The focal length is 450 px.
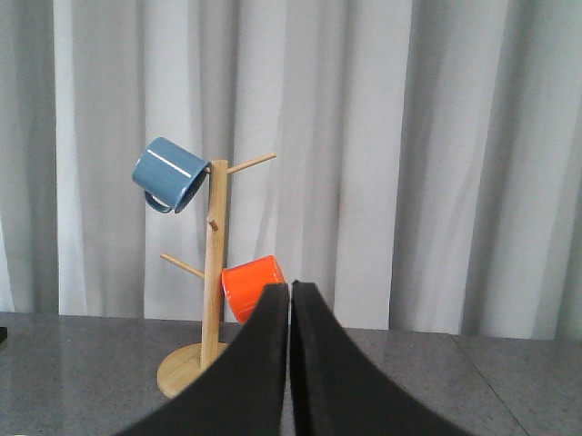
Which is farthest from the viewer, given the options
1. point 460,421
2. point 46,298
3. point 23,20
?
point 46,298

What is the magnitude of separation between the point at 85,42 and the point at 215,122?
21.2 cm

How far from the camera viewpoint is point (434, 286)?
746mm

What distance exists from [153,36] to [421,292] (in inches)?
22.92

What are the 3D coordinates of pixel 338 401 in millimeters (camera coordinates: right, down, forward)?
(7, 28, 64)

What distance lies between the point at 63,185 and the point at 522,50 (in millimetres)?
718

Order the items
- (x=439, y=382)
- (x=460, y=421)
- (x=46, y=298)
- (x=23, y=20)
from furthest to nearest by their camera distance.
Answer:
(x=46, y=298) → (x=23, y=20) → (x=439, y=382) → (x=460, y=421)

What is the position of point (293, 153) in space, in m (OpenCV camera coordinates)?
(0.008, -0.082, 0.686)

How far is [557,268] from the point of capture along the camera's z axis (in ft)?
2.451

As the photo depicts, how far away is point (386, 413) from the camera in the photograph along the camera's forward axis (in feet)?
0.198

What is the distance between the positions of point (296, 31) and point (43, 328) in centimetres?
58.2

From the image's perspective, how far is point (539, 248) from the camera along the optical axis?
728 mm

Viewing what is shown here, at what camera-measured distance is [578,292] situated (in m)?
0.757

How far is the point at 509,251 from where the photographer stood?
0.736m

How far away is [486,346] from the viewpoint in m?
0.733

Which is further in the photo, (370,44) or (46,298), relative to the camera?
(46,298)

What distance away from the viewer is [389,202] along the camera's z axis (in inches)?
27.60

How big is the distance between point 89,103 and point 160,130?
10.8 centimetres

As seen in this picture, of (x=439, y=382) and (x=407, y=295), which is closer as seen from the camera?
(x=439, y=382)

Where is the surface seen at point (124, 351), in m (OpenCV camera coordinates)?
(-0.234, 0.205, 0.643)

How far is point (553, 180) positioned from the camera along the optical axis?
27.61 inches

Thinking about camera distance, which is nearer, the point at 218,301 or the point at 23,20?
the point at 218,301

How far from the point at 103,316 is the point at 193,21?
0.489 metres
